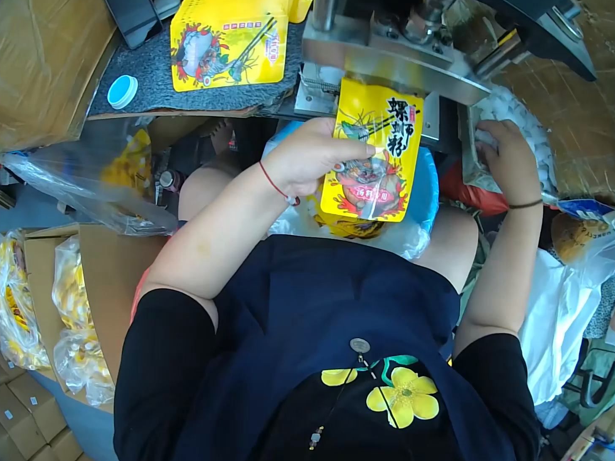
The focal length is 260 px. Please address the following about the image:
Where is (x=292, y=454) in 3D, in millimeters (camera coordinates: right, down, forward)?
(-16, 179, 151)

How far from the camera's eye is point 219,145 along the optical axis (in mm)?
878

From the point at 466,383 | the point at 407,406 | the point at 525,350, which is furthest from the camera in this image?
the point at 525,350

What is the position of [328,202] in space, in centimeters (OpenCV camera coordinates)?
(2.4, -3.2, 30.3)

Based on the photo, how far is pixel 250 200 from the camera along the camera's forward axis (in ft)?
0.90

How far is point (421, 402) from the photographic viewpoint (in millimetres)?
204

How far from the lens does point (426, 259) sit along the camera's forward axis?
504 millimetres

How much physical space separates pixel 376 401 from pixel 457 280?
1.254ft

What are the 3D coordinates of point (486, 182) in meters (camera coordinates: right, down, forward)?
(0.269, -0.072, 0.321)

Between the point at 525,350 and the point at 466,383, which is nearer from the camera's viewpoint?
the point at 466,383

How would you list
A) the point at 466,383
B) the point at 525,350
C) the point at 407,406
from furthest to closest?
the point at 525,350 > the point at 466,383 > the point at 407,406

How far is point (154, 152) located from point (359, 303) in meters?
1.05

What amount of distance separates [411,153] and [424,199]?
0.23 meters

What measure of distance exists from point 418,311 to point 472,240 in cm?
27.4

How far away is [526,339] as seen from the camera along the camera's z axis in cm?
54.8

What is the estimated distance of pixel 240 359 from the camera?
0.24 m

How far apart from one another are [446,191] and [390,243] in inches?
20.48

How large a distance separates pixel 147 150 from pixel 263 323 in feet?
2.35

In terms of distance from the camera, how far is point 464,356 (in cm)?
30.0

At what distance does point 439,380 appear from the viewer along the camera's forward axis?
234 mm

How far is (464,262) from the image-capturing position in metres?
0.51
